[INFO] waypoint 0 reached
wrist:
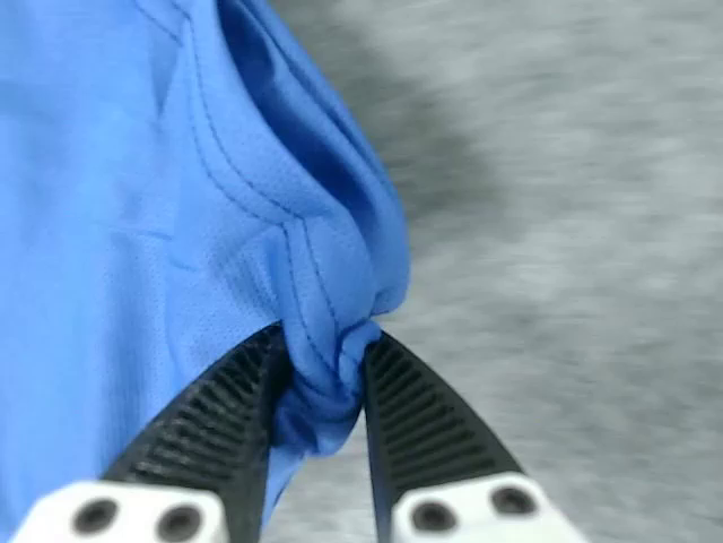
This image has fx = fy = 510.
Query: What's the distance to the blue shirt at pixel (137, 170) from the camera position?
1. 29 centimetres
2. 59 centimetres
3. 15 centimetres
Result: 3. 15 centimetres
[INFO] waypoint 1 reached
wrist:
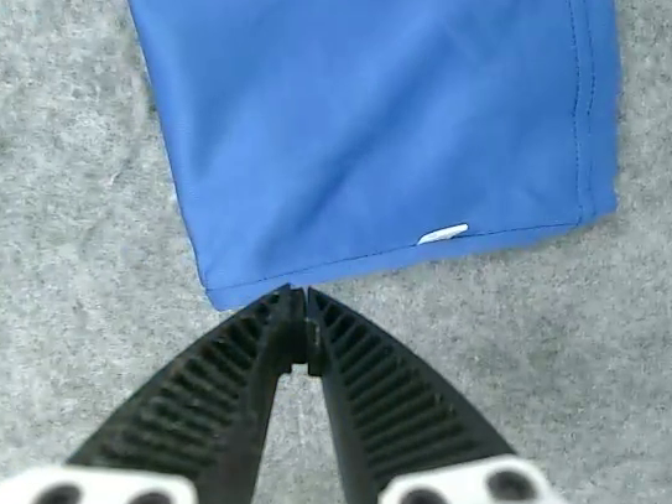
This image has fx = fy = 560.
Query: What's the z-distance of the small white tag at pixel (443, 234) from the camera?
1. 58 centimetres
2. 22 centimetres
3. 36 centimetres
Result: 2. 22 centimetres
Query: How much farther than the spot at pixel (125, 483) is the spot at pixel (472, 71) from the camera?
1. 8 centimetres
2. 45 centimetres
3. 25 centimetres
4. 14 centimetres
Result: 4. 14 centimetres
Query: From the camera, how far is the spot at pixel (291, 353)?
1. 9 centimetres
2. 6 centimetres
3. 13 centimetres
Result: 3. 13 centimetres
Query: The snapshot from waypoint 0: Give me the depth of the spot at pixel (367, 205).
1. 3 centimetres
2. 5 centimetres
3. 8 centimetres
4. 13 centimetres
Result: 4. 13 centimetres
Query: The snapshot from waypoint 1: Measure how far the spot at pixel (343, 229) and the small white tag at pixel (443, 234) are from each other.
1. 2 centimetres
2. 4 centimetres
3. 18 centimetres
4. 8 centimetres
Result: 2. 4 centimetres
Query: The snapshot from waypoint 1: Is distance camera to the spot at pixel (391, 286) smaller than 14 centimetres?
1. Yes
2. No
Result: 2. No
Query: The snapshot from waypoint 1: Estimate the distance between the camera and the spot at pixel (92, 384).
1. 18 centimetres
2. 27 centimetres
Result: 2. 27 centimetres
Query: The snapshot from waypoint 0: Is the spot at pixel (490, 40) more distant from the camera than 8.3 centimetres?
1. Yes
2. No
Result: 1. Yes
